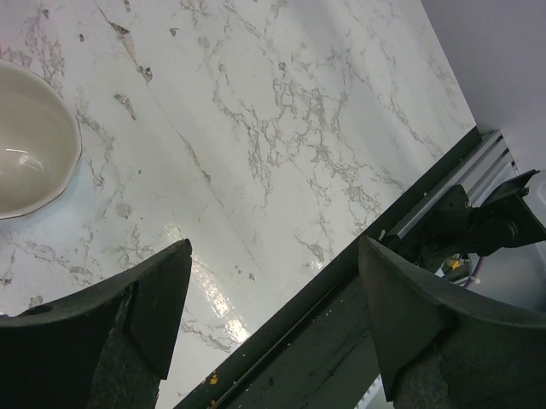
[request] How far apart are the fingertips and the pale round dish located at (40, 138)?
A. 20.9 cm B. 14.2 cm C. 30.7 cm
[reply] A.
